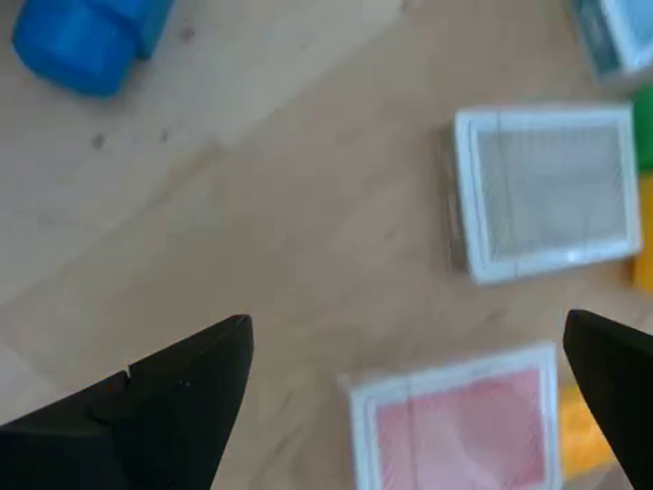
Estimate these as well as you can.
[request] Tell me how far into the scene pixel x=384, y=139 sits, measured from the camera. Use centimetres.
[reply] 17.2 centimetres
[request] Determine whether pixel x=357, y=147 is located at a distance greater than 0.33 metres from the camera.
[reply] no
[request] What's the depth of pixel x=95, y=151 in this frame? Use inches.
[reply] 5.8 inches
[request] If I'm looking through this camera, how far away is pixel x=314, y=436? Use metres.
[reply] 0.168 metres
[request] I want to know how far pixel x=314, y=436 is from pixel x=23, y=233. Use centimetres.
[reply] 11.9 centimetres
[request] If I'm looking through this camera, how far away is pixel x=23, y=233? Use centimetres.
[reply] 14.3 centimetres
